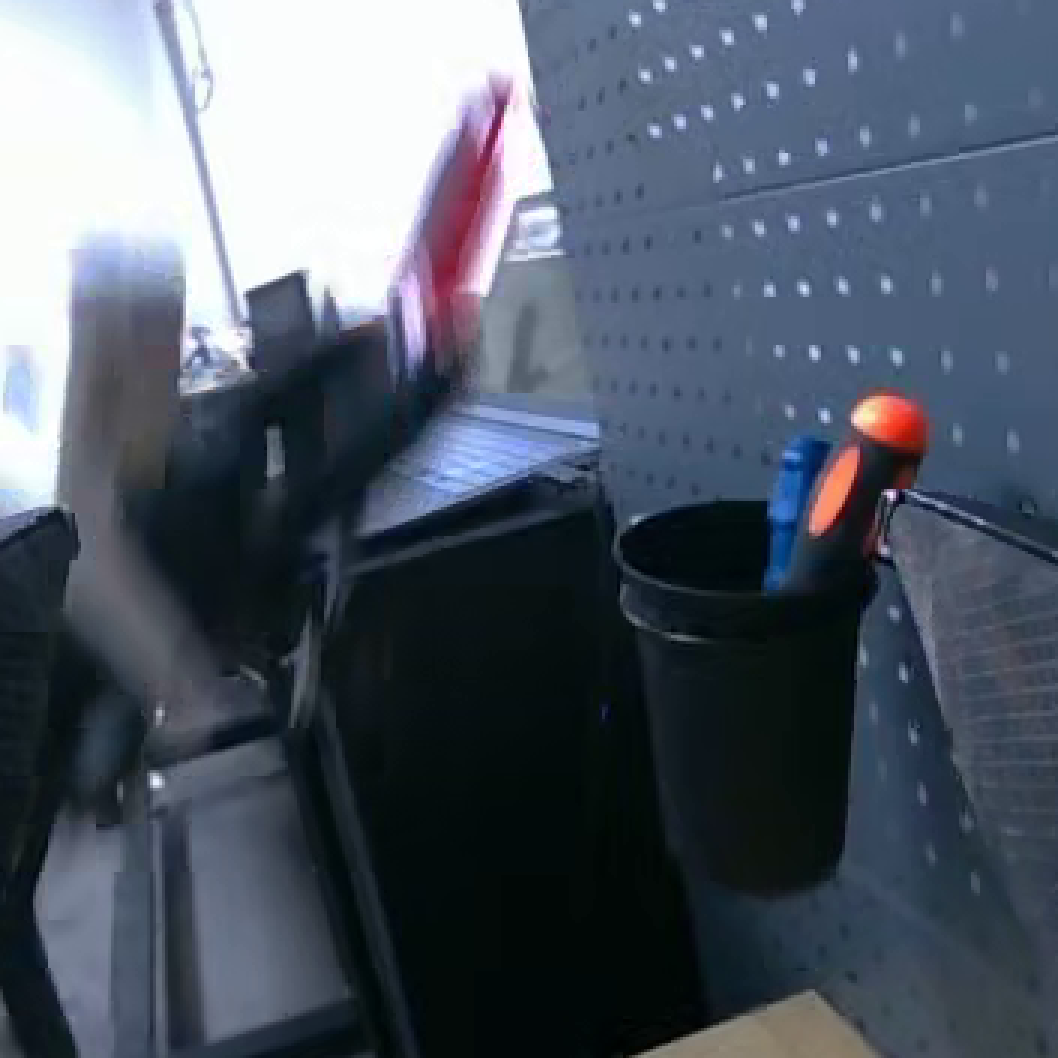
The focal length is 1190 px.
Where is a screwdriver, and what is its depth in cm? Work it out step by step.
Pixel: (885, 442)
Edge pixels: (811, 589), (906, 398)
Size in pixels = √((906 - 811)² + (589 - 398)²) = 213 px
True size ≈ 6.3 cm
Distance = focal length · true size / size in pixels = 1190 · 6.3 / 213 = 35.2 cm
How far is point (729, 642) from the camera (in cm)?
36.1
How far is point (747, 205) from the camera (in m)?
0.443
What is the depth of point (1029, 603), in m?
0.083
